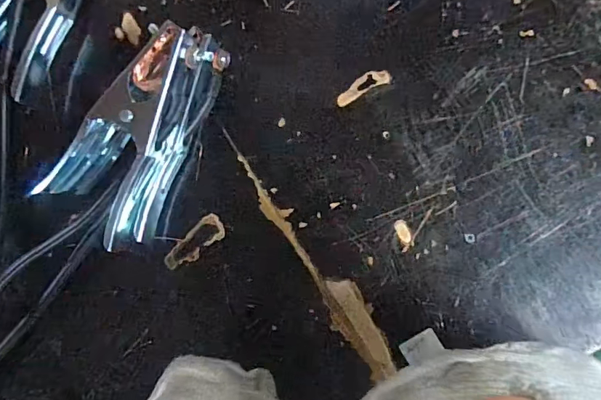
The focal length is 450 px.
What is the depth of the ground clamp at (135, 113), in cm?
34.8
